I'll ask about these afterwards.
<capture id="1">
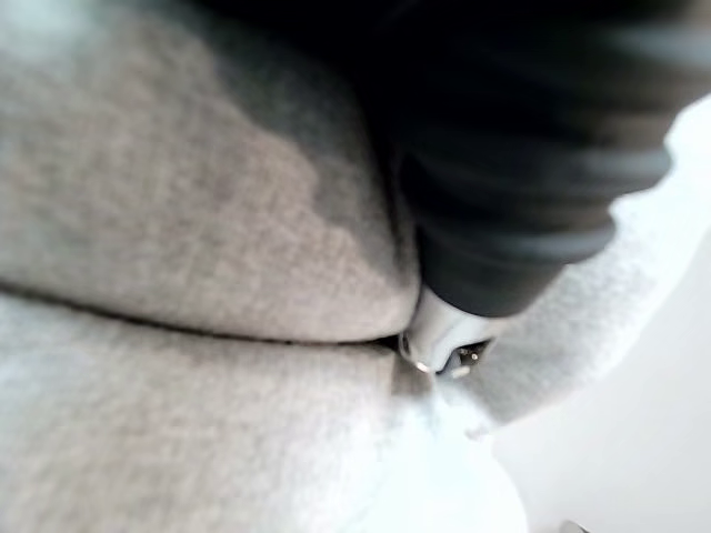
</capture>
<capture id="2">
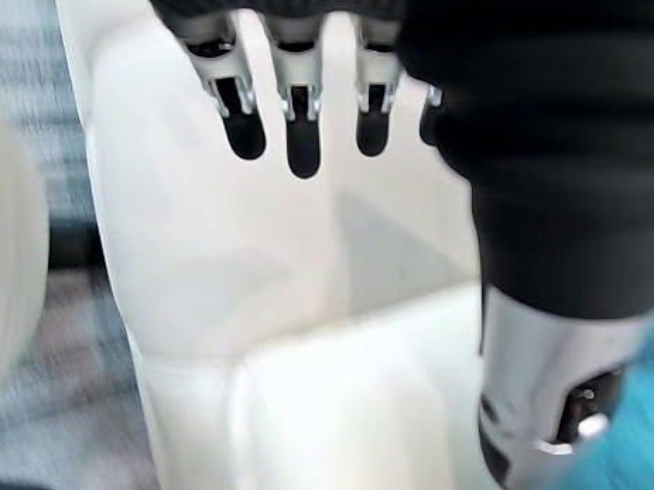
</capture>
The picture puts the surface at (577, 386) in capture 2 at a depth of 7.0 cm.
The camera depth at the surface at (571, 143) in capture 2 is 5.2 cm.
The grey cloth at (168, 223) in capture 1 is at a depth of 5.3 cm.
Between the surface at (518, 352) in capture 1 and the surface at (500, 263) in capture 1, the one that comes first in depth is the surface at (500, 263) in capture 1.
